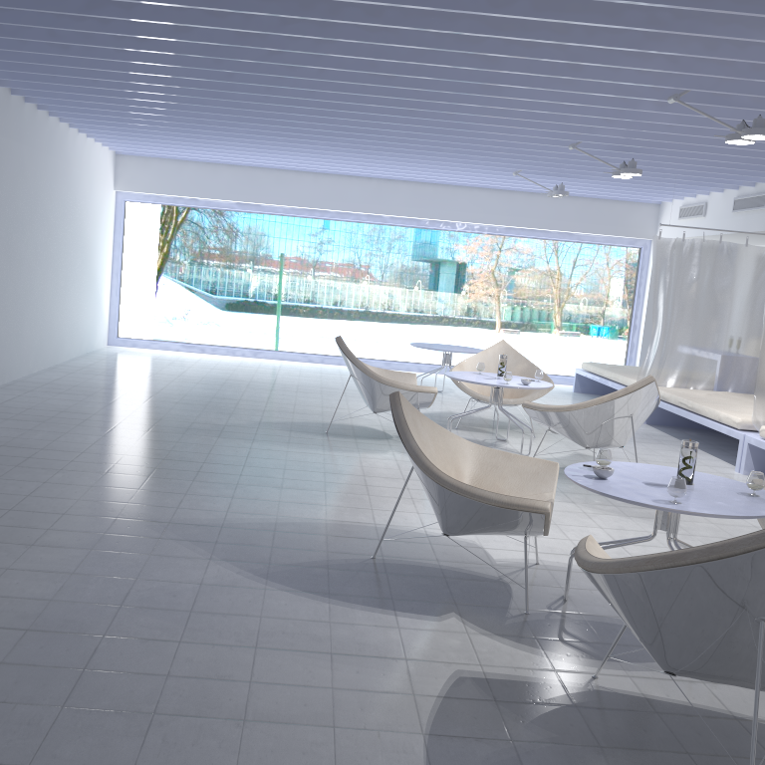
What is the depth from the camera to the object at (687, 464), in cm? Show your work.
Edges: (692, 440), (686, 484)
Actual span parallel to the image plane ≈ 17.3 cm
Apparent span = sqrt((692 - 686)^2 + (484 - 440)^2) = 44 px
Focal length ≈ 880 px
Depth = focal length * actual span / apparent span = 880 * 17.3 / 44 = 346.0 cm
